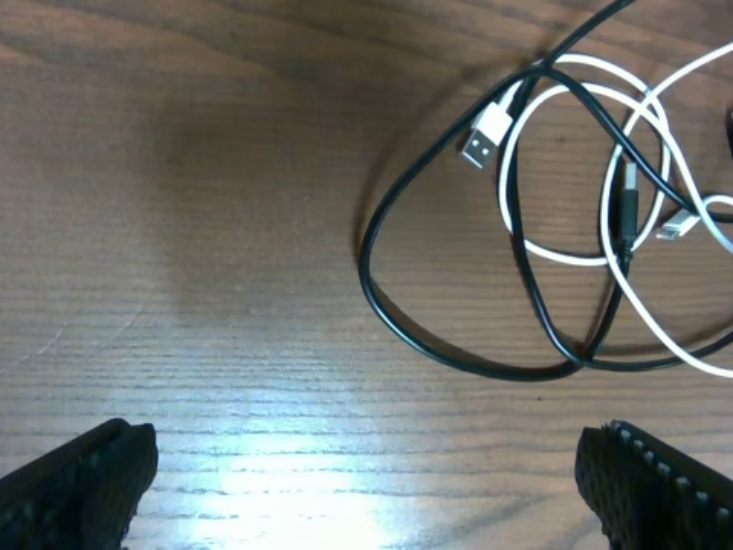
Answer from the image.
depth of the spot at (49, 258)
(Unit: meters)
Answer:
Roughly 0.181 meters from the viewpoint.
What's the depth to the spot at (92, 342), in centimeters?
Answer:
Approximately 18.6 centimeters.
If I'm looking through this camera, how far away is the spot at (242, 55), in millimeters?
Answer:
Maybe 193 millimeters.
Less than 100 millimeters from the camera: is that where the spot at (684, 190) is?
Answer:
no
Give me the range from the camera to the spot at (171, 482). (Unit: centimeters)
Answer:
It's roughly 19.4 centimeters from the lens.
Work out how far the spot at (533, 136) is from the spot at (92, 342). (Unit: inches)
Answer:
I'd say 7.9 inches.
